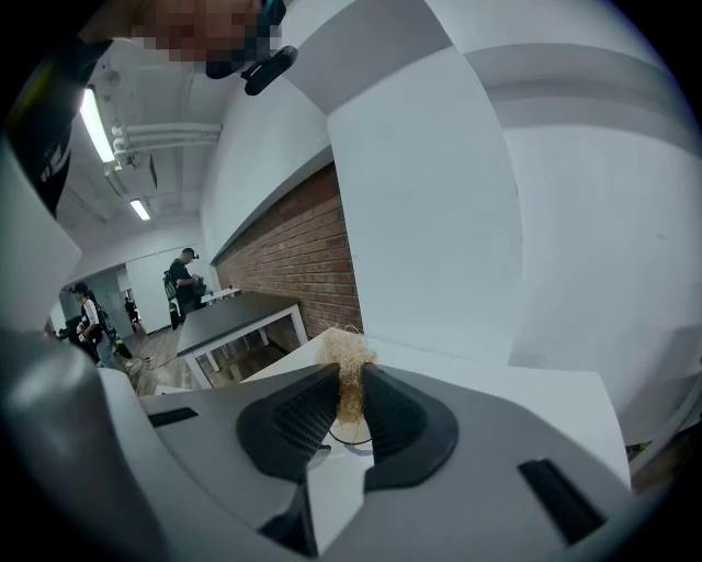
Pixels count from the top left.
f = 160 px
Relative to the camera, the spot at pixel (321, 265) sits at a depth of 870 mm.
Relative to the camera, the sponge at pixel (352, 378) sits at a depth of 105 mm.
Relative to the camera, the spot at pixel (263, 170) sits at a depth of 745 mm.
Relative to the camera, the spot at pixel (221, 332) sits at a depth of 750 mm.
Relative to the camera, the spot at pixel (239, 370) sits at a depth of 1512 mm.
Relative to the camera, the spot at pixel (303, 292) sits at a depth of 1065 mm.
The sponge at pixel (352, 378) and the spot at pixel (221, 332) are 987 mm apart.
